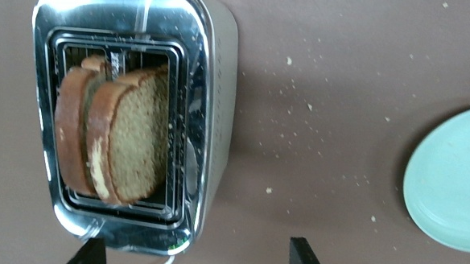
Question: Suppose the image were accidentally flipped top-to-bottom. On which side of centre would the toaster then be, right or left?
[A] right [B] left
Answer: B

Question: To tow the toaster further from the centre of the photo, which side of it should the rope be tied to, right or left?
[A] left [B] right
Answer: A

